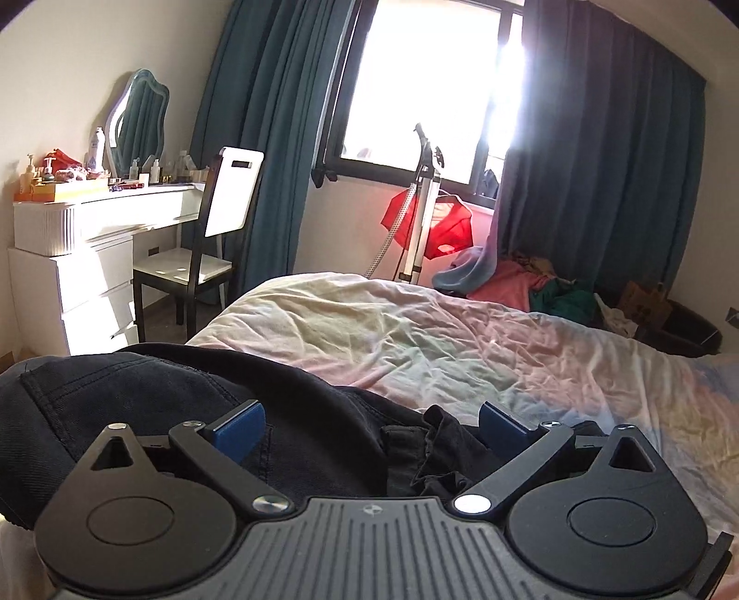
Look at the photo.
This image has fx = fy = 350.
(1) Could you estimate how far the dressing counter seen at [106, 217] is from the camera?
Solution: 82.2cm.
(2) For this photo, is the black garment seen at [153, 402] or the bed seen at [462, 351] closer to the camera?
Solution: The black garment.
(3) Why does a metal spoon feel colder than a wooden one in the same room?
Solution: Metal conducts heat away from your hand faster than wood does.
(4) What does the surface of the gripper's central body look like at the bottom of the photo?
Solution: It is dark grey with parallel raised ridges running along it.
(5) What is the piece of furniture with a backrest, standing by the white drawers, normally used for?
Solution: Sitting on
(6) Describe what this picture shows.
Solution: A gripper is held over a bed with a dark garment lying on it, in a sunlit bedroom with a dressing table, a chair and long curtains by a window.
